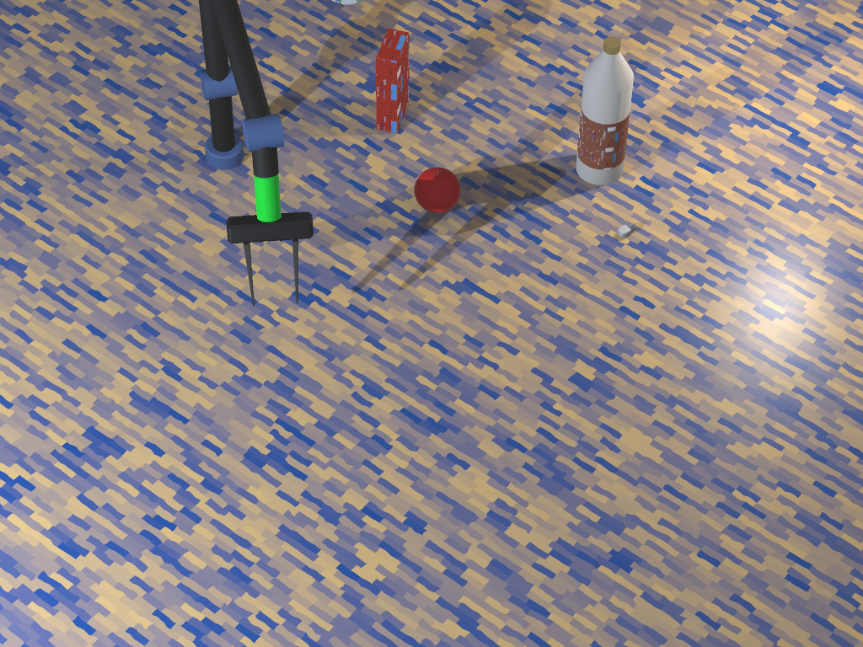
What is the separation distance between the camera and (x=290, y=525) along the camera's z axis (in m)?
3.593

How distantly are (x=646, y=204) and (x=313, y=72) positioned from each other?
70.6 cm

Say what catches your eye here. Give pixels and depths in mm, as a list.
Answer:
- plug (626,230): 4008 mm
- box (392,80): 4082 mm

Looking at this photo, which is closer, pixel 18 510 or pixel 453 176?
pixel 18 510

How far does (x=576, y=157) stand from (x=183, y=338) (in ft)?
2.666

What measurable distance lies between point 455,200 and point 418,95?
32.3cm

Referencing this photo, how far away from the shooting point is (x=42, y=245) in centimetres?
398.4

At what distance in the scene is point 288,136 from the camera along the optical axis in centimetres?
417.3

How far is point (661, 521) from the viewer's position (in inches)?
142.02

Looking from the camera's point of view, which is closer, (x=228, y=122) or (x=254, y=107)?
(x=254, y=107)

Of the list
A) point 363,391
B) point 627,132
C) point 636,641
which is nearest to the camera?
point 636,641

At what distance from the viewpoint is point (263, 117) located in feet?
11.765

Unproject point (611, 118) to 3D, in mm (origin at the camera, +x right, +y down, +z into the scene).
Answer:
(320, -365, 3972)

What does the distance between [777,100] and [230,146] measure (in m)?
1.044

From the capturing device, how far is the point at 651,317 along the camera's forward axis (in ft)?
12.772

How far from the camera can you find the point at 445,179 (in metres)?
3.999

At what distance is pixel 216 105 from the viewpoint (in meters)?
4.007

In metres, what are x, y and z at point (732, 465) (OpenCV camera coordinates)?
(0.497, 0.234, 3.684)
